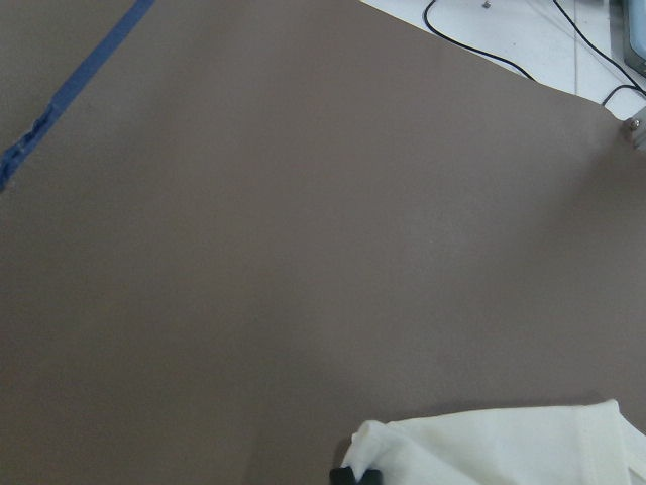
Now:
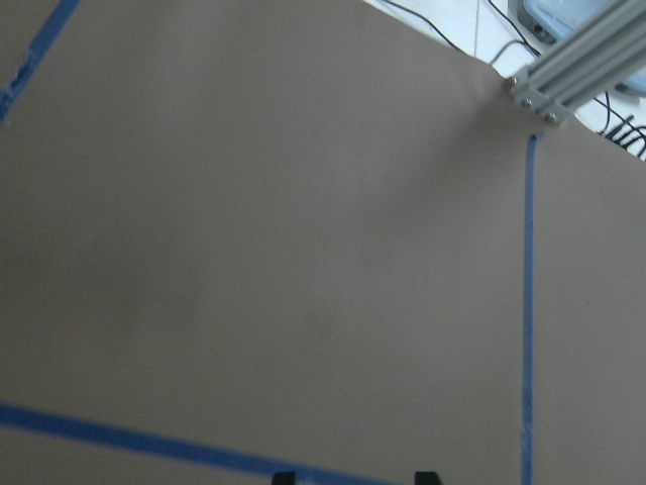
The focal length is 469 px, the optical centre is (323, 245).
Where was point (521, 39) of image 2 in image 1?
[631, 84]
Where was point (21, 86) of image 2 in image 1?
[36, 140]
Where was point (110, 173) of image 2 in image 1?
[123, 239]
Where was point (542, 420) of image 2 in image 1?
out of view
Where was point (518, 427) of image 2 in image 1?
out of view
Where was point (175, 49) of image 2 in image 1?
[217, 97]
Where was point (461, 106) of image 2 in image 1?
[568, 155]
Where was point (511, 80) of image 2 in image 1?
[630, 122]
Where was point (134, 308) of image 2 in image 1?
[130, 417]
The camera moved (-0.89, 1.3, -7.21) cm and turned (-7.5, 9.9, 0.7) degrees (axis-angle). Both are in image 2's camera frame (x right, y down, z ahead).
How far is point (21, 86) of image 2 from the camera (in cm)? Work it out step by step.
Same point in image 1: (36, 140)
Lens distortion: small
With the camera's turn undone = (36, 140) rotated by (7.5, -9.9, -0.7) degrees = (-108, 58)
Shift in x = -108 - 21 = -129 px
Pixels from centre = -108 - 323 = -431 px
Depth = (focal length × move right - pixels from centre × move ahead) / shift = (469 × (-0.89) - (-431) × (-7.21)) / (-129) = (-417.41 - 3107.51) / (-129) = -3524.92 / (-129) = 27.3 cm
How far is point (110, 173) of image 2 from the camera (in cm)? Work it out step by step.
Same point in image 1: (123, 239)
Lens distortion: small
With the camera's turn undone = (123, 239) rotated by (7.5, -9.9, -0.7) degrees = (15, 177)
Shift in x = 15 - 110 = -95 px
Pixels from centre = 15 - 323 = -308 px
Depth = (focal length × move right - pixels from centre × move ahead) / shift = (469 × (-0.89) - (-308) × (-7.21)) / (-95) = (-417.41 - 2220.68) / (-95) = -2638.09 / (-95) = 27.8 cm
